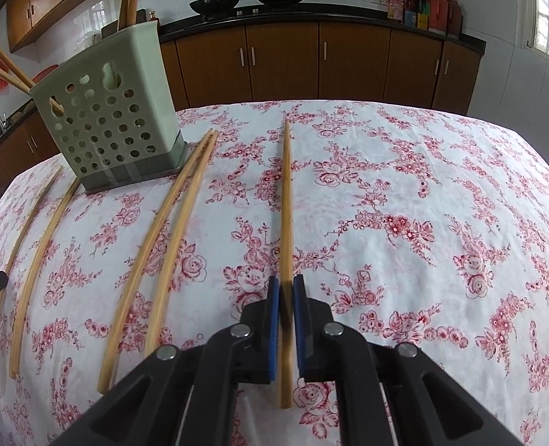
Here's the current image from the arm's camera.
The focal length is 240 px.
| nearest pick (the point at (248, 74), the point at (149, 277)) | point at (149, 277) |
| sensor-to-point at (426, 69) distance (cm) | 100.0 |
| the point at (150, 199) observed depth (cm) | 18.5 |
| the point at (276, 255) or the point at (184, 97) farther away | point at (184, 97) |
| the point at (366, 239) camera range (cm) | 14.4 |
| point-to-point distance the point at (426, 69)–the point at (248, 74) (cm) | 106.1 |
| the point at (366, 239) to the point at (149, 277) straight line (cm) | 14.1 |
